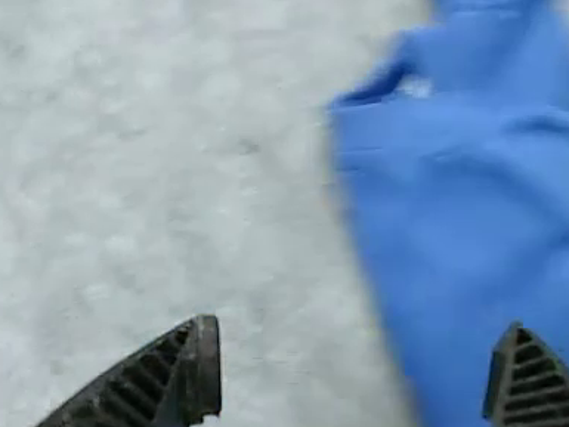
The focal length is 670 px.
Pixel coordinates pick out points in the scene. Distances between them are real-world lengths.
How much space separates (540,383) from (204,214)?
17.1 centimetres

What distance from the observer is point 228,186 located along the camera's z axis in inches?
10.40

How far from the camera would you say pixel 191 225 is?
260 mm

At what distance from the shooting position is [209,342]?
0.125m

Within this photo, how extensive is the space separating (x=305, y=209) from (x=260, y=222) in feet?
0.060

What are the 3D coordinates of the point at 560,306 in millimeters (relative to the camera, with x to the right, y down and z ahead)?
(99, 33, 247)

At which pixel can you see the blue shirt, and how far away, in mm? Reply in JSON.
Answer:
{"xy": [529, 220], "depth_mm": 254}

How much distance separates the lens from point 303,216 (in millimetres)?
265

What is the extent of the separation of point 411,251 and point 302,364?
0.059 metres

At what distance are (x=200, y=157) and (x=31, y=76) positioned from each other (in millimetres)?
75

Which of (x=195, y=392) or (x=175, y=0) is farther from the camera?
(x=175, y=0)

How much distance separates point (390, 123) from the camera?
10.46 inches

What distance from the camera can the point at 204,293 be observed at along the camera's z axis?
25.6cm

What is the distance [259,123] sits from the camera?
0.271 metres

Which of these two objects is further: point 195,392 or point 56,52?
point 56,52

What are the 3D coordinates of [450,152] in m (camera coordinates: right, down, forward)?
(0.063, -0.023, 0.259)

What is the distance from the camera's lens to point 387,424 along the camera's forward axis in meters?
0.253

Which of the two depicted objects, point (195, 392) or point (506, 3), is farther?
point (506, 3)
